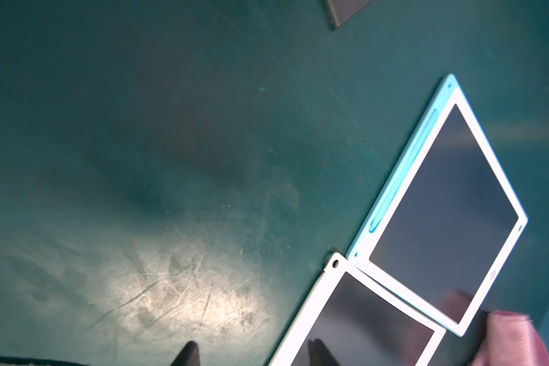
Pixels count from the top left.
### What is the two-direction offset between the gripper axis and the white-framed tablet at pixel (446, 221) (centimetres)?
To line the gripper up with the white-framed tablet at pixel (446, 221) in its own frame, it should move 21.8 centimetres to the right and 4.7 centimetres down.

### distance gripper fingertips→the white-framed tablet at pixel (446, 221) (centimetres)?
The Euclidean distance from the gripper fingertips to the white-framed tablet at pixel (446, 221) is 27.3 centimetres.

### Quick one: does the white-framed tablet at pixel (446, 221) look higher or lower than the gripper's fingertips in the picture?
In the picture, the white-framed tablet at pixel (446, 221) appears higher than the gripper's fingertips.

